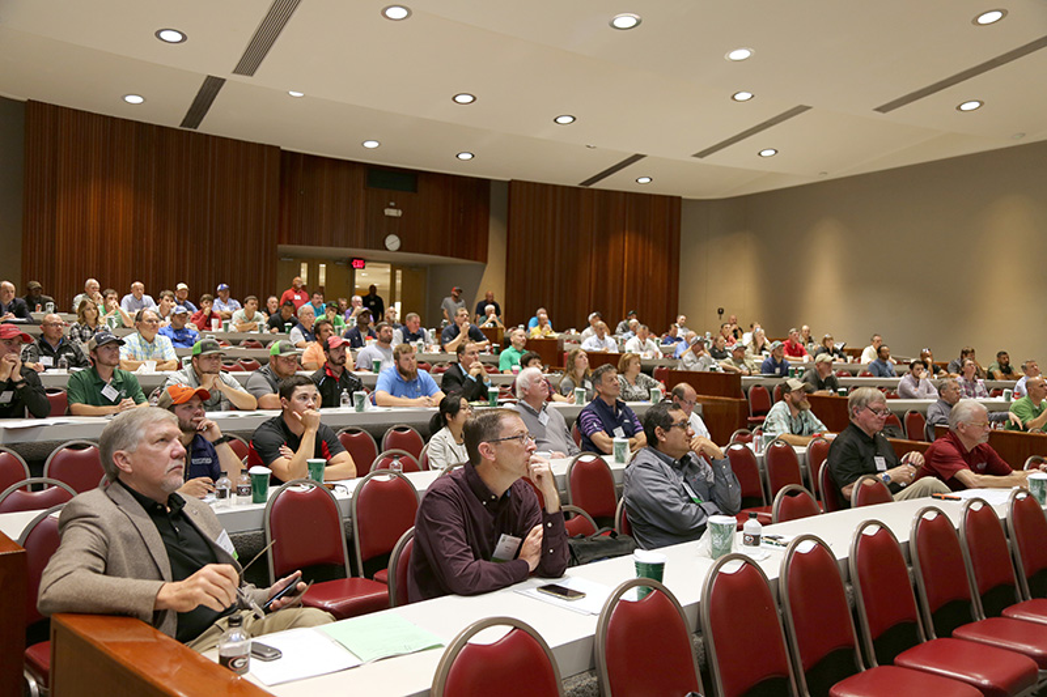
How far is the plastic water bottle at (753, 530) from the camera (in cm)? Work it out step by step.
Edge pixels: (752, 512), (752, 547)
True size ≈ 14.3 cm
Apparent size = 547 − 512 = 35 px
Focal length ≈ 800 px
Depth = focal length × true size / apparent size = 800 × 14.3 / 35 = 326.9 cm
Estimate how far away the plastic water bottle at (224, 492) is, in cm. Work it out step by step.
Edge pixels: (223, 471), (223, 506)
True size ≈ 16.2 cm
Apparent size = 506 − 471 = 35 px
Depth = focal length × true size / apparent size = 800 × 16.2 / 35 = 370.3 cm
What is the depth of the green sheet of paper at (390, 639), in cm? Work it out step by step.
Edge pixels: (323, 628), (442, 644)
True size ≈ 33.2 cm
Apparent size = √((442 − 323)² + (644 − 628)²) = 120 px
Depth = focal length × true size / apparent size = 800 × 33.2 / 120 = 221.3 cm
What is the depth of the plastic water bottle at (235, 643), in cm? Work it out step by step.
Edge pixels: (238, 611), (237, 673)
True size ≈ 15.0 cm
Apparent size = √((238 − 237)² + (673 − 611)²) = 62 px
Depth = focal length × true size / apparent size = 800 × 15.0 / 62 = 193.5 cm
